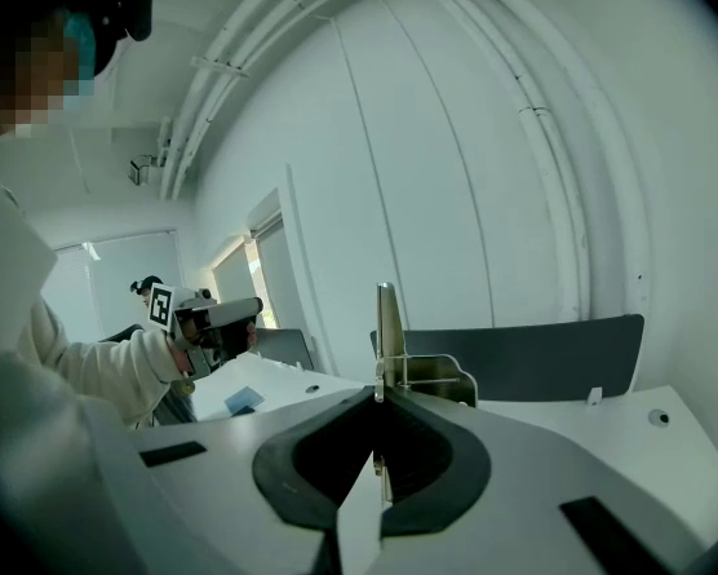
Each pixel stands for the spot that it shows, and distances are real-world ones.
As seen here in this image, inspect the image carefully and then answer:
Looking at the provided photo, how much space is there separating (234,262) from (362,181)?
1735mm

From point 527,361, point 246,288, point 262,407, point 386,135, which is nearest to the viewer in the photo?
point 527,361

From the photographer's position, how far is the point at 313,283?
968 mm

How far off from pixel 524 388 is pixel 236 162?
2108 mm

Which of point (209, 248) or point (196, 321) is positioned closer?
point (196, 321)

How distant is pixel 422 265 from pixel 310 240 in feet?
1.822

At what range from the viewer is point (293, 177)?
3.015 feet

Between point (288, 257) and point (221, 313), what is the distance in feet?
3.781

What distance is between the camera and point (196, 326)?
247 mm

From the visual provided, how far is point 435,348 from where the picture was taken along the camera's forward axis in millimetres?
531

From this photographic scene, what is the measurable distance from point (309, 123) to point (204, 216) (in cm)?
188.1

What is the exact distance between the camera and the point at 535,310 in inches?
17.74

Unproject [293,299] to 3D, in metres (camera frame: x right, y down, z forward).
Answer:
(-0.476, 0.083, 1.389)

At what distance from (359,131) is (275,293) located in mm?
1282

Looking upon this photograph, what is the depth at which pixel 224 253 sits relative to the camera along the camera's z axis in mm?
1871

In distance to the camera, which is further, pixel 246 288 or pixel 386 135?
pixel 246 288

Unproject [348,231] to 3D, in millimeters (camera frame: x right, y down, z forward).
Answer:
(-47, -229, 789)

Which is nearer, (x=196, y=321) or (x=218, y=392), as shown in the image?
(x=196, y=321)

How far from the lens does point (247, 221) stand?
1.312m

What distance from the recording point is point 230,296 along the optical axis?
6.847ft

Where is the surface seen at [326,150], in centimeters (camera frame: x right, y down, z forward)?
(-15.5, -61.5, 77.3)

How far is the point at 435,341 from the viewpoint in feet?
1.726

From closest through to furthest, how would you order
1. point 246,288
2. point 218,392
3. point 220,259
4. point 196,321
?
1. point 196,321
2. point 218,392
3. point 246,288
4. point 220,259
